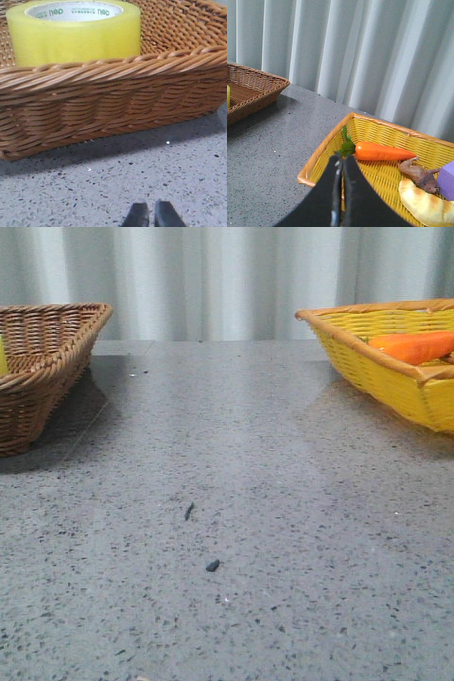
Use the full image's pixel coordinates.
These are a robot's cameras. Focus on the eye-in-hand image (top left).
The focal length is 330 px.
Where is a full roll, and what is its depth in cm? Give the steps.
Location: (74, 29)
Edges: (9, 33), (140, 33)
Span in pixels = 140 - 9 = 131 px
True span ≈ 10.1 cm
Distance = focal length · true span / span in pixels = 330 · 10.1 / 131 = 25.4 cm
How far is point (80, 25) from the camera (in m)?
0.24
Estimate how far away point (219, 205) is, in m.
0.19
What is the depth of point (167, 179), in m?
0.20
